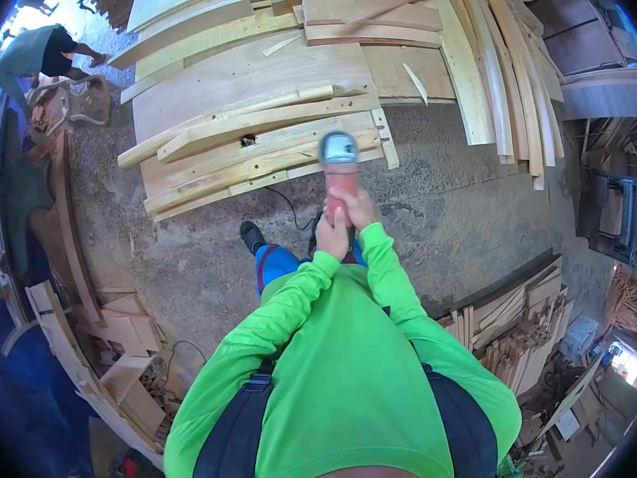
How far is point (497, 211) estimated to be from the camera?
140.8 cm

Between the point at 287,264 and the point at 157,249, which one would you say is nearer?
the point at 287,264

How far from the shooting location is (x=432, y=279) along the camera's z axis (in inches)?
58.78

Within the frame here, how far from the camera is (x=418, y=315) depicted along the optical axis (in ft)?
1.37

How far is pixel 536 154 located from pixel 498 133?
0.15 meters

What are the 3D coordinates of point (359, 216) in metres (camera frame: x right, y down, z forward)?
(0.082, -0.044, 0.480)

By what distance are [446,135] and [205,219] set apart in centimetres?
160.5

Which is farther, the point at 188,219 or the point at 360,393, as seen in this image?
the point at 188,219

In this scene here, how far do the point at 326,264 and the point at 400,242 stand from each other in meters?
1.06

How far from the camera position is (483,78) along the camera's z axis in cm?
52.6

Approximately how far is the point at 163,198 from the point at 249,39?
0.52m

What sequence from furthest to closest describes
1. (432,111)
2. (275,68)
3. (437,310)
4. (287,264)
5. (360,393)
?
(437,310), (432,111), (287,264), (275,68), (360,393)

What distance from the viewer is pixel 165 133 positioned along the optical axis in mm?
518

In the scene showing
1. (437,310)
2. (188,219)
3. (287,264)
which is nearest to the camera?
(287,264)

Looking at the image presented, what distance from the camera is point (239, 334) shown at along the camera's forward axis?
395 mm

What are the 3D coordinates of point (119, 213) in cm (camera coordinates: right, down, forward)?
(-146.8, -17.5, 135.8)

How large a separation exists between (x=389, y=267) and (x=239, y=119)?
457 millimetres

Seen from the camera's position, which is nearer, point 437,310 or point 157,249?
point 157,249

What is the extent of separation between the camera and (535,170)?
510 millimetres

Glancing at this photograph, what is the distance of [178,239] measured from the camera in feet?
4.64

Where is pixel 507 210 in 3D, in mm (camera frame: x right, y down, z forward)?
(1393, -197, 1399)

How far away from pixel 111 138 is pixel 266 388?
6.621 feet

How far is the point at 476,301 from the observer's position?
1435 millimetres
